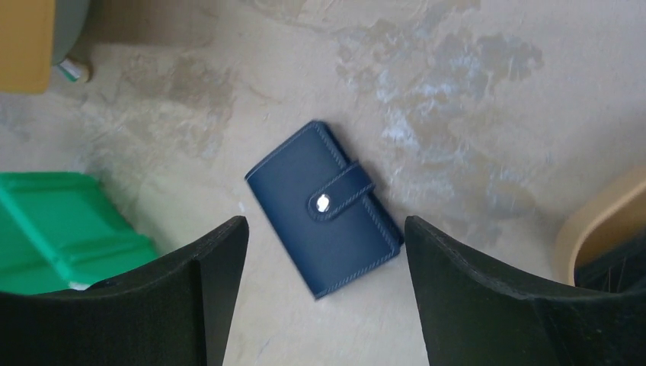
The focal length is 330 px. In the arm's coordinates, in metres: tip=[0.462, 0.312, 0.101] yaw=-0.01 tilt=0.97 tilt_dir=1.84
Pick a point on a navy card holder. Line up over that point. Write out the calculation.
Navy card holder: pixel (340, 234)
Where the gripper would land: (364, 214)
Offset right in the image ≈ -0.018 m
Offset up in the image ≈ -0.013 m
Image right, in the arm's axes = (cos(yaw), sin(yaw)) = (cos(-0.01), sin(-0.01)) = (1.000, -0.010)
Image up, in the arm's axes = (-sin(yaw), cos(yaw)) = (0.010, 1.000)
Move = offset right × image right + offset up × image up = -0.018 × (1.000, -0.010) + (-0.013) × (0.010, 1.000) = (-0.018, -0.013) m
Target = tip + move = (0.462, 0.312) + (-0.018, -0.013) = (0.444, 0.299) m
Length of the move = √((-0.018)² + (-0.013)²) = 0.022 m
Lined up to begin with (within 0.02 m)? 0.022 ≥ 0.02, so no
